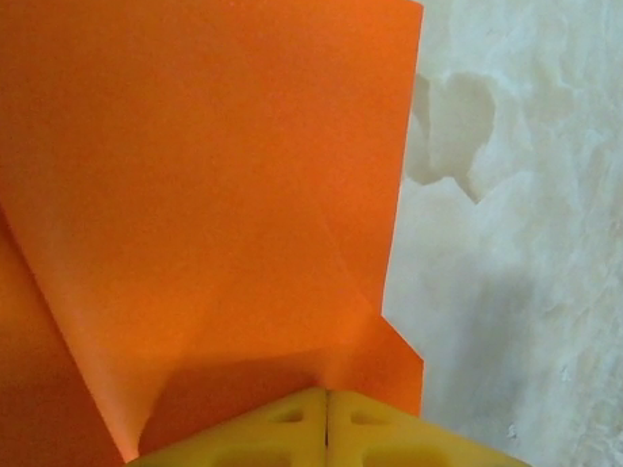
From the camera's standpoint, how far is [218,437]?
0.074m

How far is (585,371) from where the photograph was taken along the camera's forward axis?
251 millimetres

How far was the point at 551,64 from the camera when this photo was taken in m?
0.146

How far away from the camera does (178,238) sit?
0.063 meters

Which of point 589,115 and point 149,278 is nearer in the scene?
point 149,278

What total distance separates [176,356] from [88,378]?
0.034 ft

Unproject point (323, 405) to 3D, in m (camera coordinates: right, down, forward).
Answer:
(0.002, 0.027, 0.084)

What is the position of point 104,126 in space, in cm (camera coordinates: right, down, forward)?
(-2.1, -1.1, 5.5)

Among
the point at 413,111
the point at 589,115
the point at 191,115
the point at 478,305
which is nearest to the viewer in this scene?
the point at 191,115

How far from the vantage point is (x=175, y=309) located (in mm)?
65

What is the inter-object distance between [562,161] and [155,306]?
0.484ft

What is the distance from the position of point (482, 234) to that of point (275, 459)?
0.291 feet

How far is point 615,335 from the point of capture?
0.281 metres

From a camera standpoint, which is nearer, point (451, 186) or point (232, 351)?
point (232, 351)

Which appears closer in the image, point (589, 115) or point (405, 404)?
point (405, 404)

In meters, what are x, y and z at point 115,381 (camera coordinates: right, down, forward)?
(-0.023, 0.017, 0.063)

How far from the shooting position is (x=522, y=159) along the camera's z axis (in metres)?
0.146

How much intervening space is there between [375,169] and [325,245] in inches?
0.75

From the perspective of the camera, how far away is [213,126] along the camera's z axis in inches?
2.47

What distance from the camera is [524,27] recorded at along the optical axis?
5.12 inches

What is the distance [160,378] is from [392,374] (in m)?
0.049

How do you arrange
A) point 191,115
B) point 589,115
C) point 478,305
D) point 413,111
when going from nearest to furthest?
1. point 191,115
2. point 413,111
3. point 478,305
4. point 589,115

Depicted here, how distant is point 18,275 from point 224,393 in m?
0.031
